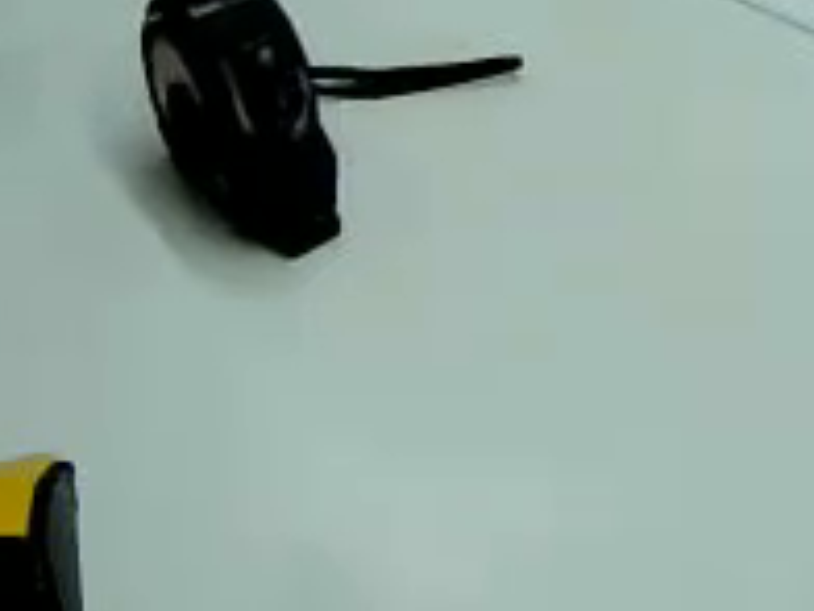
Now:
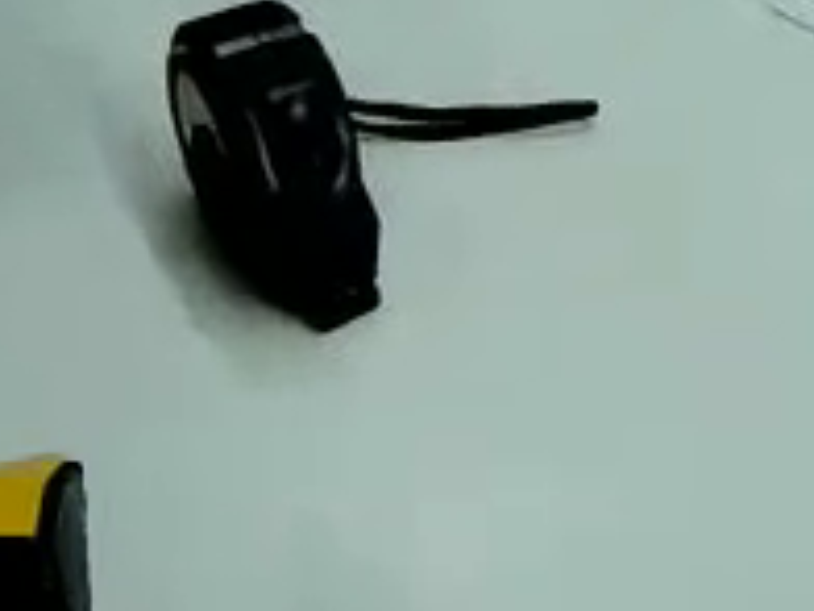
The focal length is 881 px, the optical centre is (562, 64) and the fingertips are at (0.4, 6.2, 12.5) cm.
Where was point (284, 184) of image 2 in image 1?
[255, 125]
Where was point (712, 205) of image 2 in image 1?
[638, 145]
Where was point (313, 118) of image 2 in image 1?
[278, 64]
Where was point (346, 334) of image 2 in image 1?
[314, 260]
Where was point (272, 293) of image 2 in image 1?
[244, 225]
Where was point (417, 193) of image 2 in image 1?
[369, 144]
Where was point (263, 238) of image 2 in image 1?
[234, 179]
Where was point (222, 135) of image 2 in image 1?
[197, 86]
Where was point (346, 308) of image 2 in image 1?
[313, 235]
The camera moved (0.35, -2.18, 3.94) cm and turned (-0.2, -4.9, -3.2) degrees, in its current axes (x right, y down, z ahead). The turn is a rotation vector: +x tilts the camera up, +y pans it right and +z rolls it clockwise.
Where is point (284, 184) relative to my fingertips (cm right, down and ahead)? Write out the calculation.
Match in image 1: (255, 125)
Lens distortion: small
Without the rotation = (255, 125) rotated by (0.2, 4.9, 3.2) degrees = (335, 106)
Shift in y = 106 − 184 = -78 px
Pixels from centre = 106 − 64 = 42 px
Depth = (focal length × move down − pixels from centre × move ahead) ÷ shift = (881 × (-2.18) − 42 × 3.94) ÷ (-78) = (-1920.58 − 165.48) ÷ (-78) = -2086.06 ÷ (-78) = 26.7 cm
Right of the camera ≈ -8.8 cm
Down from the camera ≈ 3.8 cm
Offset = (right, down, depth) − fingertips = (-8.8, 3.8, 26.7) − (0.4, 6.2, 12.5) = (-9.2, -2.4, 14.2) cm
Between the fingers? no
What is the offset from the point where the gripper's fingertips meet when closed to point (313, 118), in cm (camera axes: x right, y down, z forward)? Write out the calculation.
Match in image 1: (278, 64)
Lens distortion: small
Without the rotation = (278, 64) rotated by (0.2, 4.9, 3.2) degrees = (360, 48)
Shift in y = 48 − 118 = -70 px
Pixels from centre = 48 − 64 = -16 px
Depth = (focal length × move down − pixels from centre × move ahead) ÷ shift = (881 × (-2.18) − (-16) × 3.94) ÷ (-70) = (-1920.58 − (-63.04)) ÷ (-70) = -1857.54 ÷ (-70) = 26.5 cm
Right of the camera ≈ -7.7 cm
Down from the camera ≈ 1.7 cm
Offset = (right, down, depth) − fingertips = (-7.7, 1.7, 26.5) − (0.4, 6.2, 12.5) = (-8.1, -4.5, 14.0) cm
Between the fingers? no
